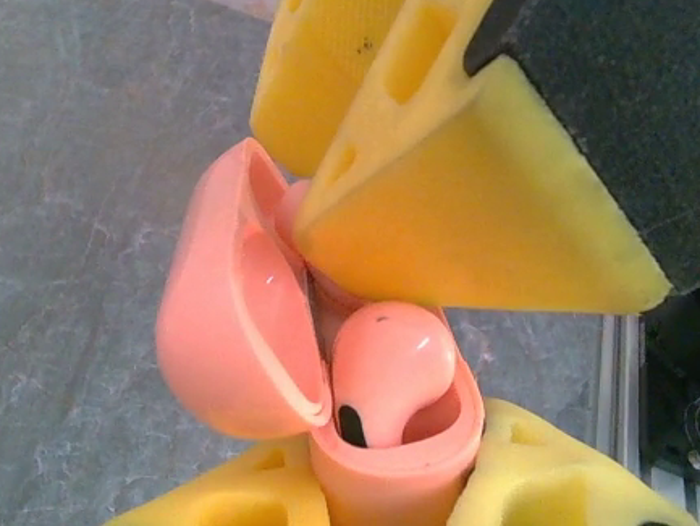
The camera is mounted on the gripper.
Given 200 mm, is the coral-pink earbud at column 392, row 374 nearer the camera than that?
(A) Yes
(B) No

A

How far apart, point to point, are the coral-pink case at column 387, row 499 and the coral-pink earbud at column 392, row 374?

14 mm

How far do you reckon the spot at column 362, row 120 is from the spot at column 75, row 36?
(A) 1084 mm
(B) 370 mm
(C) 633 mm

C

